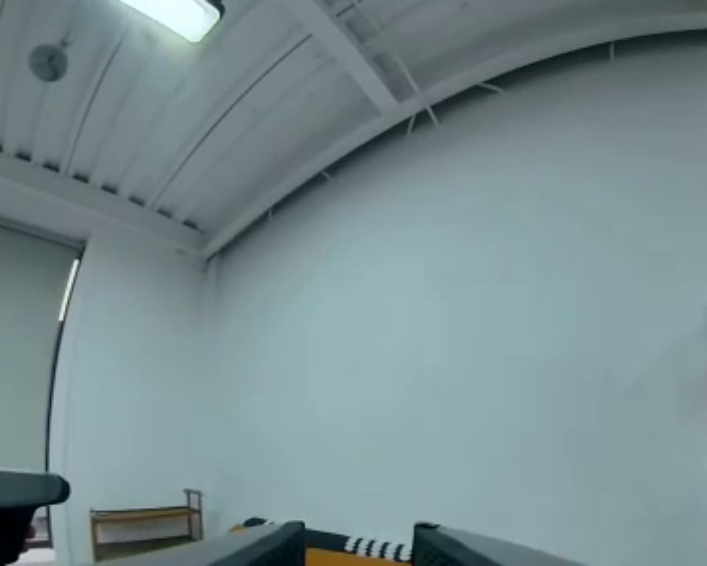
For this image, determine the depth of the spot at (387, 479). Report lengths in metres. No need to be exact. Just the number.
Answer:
1.0
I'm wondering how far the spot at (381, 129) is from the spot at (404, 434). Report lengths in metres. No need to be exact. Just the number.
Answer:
1.6
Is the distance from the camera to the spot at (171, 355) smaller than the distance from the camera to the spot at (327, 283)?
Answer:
nope
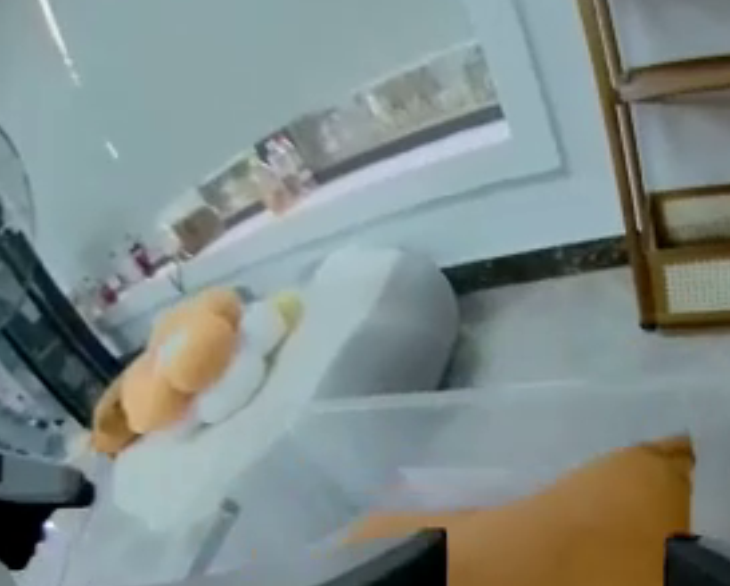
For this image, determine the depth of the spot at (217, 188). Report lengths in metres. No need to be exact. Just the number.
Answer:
1.7
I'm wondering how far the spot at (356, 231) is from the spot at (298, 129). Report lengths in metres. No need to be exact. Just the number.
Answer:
0.5
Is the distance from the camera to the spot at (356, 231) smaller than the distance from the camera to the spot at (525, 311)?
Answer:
nope
